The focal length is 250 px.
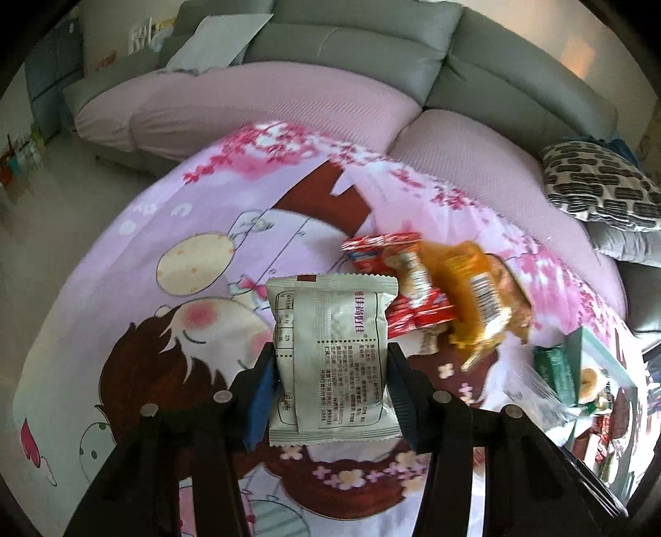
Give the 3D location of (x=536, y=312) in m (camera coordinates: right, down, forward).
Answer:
(0.239, 0.032, 0.221)

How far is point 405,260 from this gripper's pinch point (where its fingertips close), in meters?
0.087

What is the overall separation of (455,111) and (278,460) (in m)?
0.954

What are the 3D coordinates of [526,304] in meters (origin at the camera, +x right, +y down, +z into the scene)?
(0.175, 0.017, 0.174)

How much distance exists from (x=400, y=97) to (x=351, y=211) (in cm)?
64.8

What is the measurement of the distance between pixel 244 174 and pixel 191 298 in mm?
148

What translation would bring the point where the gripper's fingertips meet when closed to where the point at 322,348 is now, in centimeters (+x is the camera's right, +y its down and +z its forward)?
(-0.3, -0.8, -2.5)

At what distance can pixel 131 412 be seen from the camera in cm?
11.7

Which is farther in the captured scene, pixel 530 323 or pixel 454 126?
pixel 454 126

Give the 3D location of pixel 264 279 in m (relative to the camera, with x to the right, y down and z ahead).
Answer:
(-0.048, -0.003, 0.182)

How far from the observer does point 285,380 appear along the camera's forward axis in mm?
100

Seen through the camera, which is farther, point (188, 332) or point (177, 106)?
point (177, 106)

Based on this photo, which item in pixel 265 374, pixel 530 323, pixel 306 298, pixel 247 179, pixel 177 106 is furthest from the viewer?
pixel 177 106

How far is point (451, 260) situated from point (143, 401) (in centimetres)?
24.3

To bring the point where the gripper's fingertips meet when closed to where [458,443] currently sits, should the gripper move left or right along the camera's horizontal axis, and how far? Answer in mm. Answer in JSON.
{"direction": "right", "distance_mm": 36}

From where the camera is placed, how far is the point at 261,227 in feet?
0.676

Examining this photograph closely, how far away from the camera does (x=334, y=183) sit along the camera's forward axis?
0.254 metres

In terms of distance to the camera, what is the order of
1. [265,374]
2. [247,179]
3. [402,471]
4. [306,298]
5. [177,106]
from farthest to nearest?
1. [177,106]
2. [247,179]
3. [402,471]
4. [306,298]
5. [265,374]

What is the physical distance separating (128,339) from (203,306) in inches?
2.72

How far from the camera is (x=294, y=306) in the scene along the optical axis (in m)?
0.113

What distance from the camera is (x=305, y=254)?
0.655 feet

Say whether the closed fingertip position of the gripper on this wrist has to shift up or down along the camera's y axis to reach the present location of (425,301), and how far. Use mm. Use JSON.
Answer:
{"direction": "up", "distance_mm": 23}

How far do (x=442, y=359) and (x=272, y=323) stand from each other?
0.441 ft

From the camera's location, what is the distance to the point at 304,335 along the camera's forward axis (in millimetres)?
106

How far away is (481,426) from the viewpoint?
6.3cm

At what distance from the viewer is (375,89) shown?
567 mm

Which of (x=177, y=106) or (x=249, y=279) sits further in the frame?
(x=177, y=106)
